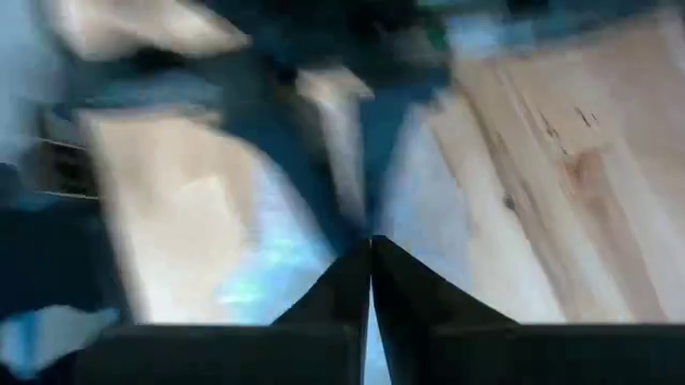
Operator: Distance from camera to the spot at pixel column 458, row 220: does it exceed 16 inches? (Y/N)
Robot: N
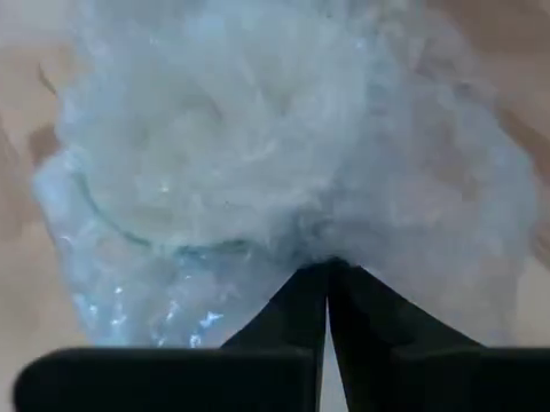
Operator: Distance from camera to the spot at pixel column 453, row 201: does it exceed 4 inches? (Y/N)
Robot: Y
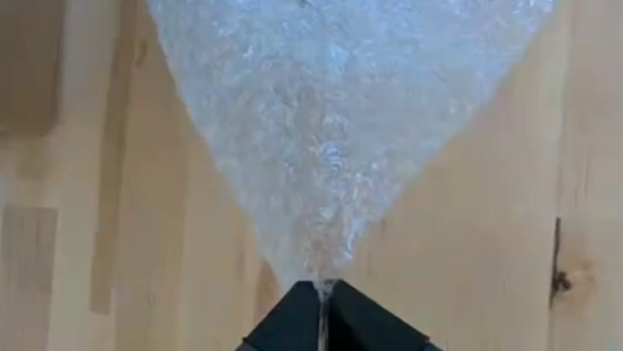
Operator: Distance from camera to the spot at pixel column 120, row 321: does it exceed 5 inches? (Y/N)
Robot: Y
